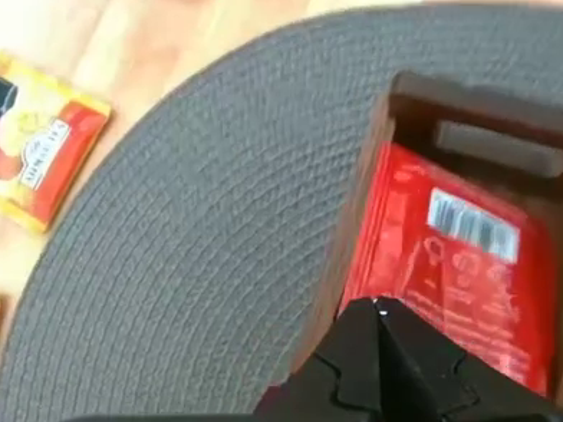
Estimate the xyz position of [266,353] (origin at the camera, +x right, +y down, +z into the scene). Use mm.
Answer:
(-6, 57, 183)

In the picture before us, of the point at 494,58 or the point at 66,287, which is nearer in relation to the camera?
the point at 494,58

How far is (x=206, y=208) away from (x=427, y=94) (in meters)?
0.110

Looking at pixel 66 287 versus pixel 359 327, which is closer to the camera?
pixel 359 327

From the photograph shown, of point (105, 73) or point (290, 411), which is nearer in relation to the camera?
point (290, 411)

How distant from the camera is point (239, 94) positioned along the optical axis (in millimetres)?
210

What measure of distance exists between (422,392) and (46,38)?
0.808 ft

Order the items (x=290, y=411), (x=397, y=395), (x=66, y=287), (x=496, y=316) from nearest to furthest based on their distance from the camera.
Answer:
(x=290, y=411), (x=397, y=395), (x=496, y=316), (x=66, y=287)

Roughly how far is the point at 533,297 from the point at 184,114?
6.30 inches

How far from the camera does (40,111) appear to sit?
0.750 feet

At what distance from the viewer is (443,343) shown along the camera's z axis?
7.5cm

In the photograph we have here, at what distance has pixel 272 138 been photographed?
0.662 ft

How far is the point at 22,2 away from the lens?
9.73 inches

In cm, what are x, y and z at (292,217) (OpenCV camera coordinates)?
(0.5, 0.3, 19.2)

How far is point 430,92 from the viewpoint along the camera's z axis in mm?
123

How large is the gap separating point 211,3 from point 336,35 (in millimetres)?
62

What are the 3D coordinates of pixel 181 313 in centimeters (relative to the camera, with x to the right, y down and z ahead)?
(-4.1, 4.3, 19.6)

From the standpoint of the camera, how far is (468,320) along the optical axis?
0.369 ft

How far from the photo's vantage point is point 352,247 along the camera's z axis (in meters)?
0.119

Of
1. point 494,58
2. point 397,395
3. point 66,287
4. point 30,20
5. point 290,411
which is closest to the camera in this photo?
point 290,411

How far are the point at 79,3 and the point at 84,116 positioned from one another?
6.1 cm

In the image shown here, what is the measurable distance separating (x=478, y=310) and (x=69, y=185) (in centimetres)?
18.4

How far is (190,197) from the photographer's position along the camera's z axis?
0.205 meters
